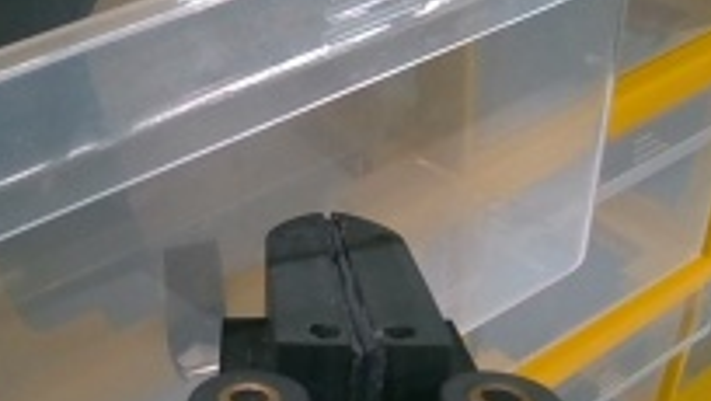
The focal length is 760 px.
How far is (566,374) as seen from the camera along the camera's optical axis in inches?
10.46

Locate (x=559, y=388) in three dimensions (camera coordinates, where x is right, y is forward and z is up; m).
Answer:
(0.069, 0.269, -0.065)

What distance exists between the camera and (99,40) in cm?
7.0

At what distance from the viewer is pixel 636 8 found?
210mm

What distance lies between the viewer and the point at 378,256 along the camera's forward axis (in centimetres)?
10.9

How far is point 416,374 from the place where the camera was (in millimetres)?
84

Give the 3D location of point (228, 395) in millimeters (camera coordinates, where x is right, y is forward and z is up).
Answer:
(-13, 73, -19)

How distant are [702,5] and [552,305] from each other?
0.10 metres

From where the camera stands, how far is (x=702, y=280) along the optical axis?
0.30 metres

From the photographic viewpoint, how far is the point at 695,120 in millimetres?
232

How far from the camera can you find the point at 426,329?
8.7cm

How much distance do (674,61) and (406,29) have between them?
15.7cm

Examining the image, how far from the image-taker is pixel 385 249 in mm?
114

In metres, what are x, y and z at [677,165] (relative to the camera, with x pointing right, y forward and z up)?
(0.099, 0.253, 0.010)
